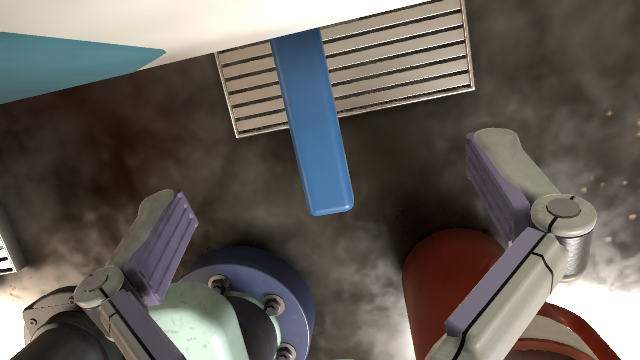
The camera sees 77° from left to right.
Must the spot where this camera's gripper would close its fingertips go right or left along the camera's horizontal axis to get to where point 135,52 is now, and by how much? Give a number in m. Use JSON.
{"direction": "left", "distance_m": 0.028}

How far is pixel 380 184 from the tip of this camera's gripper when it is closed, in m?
0.308

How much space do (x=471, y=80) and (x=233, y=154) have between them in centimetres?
25.3

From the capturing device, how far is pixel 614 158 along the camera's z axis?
1.312ft

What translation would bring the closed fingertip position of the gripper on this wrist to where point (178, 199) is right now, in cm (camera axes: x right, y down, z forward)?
(-4.6, 0.6, 0.0)

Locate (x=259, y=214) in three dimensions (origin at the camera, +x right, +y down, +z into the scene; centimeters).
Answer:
(-6.8, 3.9, 45.3)

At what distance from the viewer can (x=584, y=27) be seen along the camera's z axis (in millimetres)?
373

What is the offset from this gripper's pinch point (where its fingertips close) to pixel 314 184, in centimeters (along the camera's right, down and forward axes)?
(-0.2, 0.1, 0.4)

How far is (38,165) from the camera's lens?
0.465 m

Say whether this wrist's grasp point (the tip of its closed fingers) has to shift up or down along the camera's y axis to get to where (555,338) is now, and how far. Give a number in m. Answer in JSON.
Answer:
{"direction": "down", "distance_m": 0.098}

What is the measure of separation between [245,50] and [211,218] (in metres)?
0.191

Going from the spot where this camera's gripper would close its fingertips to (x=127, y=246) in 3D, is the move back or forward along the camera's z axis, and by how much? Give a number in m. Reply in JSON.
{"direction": "back", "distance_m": 0.019}

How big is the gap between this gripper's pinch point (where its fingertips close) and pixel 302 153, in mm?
11

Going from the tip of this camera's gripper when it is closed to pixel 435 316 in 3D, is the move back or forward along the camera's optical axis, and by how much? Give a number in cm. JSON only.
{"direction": "forward", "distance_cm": 18.5}

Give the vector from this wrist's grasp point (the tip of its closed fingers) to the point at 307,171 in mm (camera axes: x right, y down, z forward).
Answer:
(-4, -3, 3)

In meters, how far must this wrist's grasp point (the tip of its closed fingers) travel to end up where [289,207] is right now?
0.322

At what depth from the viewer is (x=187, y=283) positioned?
0.307 metres

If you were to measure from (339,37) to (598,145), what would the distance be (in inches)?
10.92

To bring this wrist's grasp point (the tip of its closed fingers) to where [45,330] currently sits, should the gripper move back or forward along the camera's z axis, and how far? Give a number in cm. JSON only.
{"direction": "forward", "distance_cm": 13.9}

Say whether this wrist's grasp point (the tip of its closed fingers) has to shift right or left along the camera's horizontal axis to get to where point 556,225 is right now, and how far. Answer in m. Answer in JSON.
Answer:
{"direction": "right", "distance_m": 0.047}
